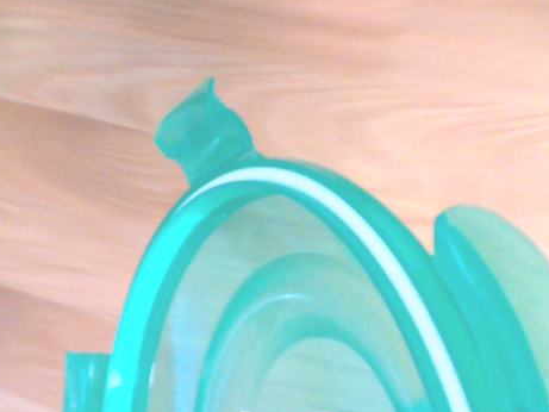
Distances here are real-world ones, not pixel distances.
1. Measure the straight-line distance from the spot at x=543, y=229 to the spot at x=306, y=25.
Approx. 0.149 metres.
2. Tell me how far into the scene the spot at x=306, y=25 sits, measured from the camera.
Approx. 0.359 metres.
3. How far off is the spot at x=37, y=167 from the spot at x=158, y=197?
Approx. 0.076 metres.
